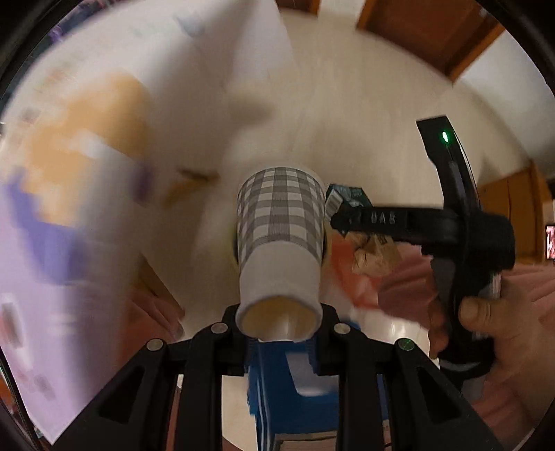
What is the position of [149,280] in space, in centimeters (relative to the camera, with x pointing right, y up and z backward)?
(-28.8, -10.4, -41.4)

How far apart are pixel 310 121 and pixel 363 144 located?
0.784 feet

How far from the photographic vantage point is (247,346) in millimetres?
74

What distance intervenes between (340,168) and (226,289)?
61.1 centimetres

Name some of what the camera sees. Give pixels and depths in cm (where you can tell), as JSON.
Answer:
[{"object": "carton", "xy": [346, 199]}, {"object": "blue stool", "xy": [288, 392], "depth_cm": 33.1}, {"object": "grey-checked paper cup", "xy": [279, 239]}]

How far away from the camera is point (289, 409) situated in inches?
11.37

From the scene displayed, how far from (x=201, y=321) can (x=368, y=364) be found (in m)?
0.75

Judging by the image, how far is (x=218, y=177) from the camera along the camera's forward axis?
0.74m

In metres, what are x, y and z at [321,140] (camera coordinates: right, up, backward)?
(0.176, 0.373, -0.773)

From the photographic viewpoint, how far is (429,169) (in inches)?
31.37

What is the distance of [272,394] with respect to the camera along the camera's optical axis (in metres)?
0.33

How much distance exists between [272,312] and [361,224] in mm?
116

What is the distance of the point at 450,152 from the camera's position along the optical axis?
98 millimetres

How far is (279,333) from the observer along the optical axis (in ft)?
0.24

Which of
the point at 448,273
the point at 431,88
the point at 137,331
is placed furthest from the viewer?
the point at 431,88

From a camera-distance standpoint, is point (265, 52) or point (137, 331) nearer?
point (137, 331)

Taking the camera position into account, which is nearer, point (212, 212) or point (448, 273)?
point (448, 273)

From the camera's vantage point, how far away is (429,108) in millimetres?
855
